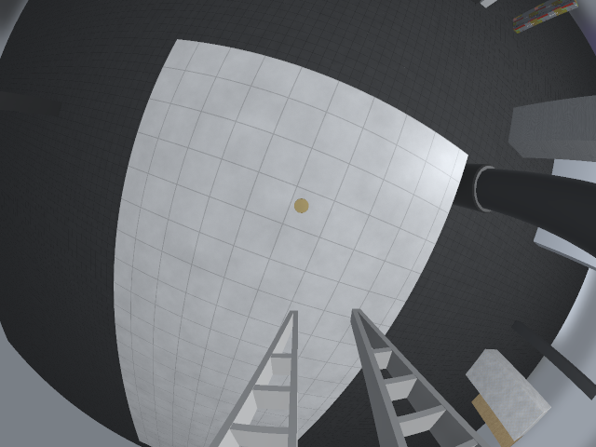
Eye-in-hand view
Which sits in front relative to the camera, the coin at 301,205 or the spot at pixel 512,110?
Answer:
The coin at 301,205
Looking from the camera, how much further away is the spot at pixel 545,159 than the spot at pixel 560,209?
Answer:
974 millimeters
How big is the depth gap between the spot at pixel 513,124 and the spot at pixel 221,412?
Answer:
585 millimeters
